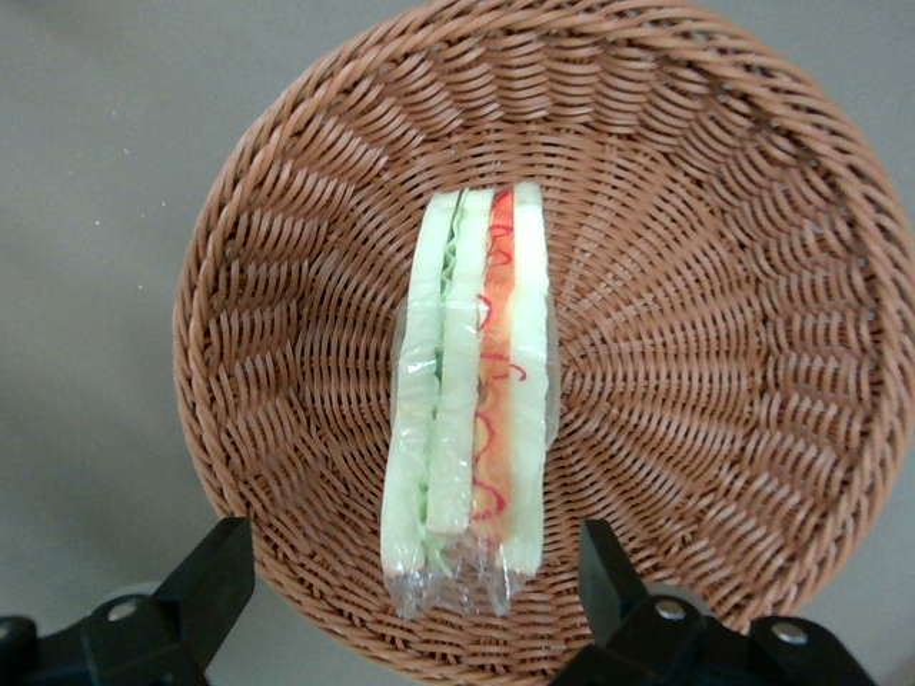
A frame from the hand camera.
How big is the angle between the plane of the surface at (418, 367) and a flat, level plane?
38°
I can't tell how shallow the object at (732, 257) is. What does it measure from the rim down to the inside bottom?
46 millimeters
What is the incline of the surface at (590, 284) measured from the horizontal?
4°
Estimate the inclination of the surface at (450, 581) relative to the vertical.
74°
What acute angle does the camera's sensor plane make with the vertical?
78°
